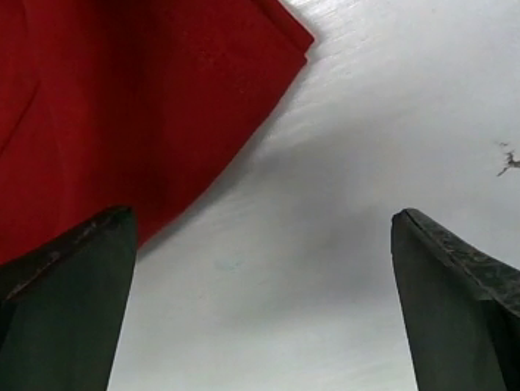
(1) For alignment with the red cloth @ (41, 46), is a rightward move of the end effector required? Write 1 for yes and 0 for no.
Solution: 0
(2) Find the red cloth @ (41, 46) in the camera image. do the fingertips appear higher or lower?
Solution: lower
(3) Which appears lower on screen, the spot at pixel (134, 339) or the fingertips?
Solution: the spot at pixel (134, 339)
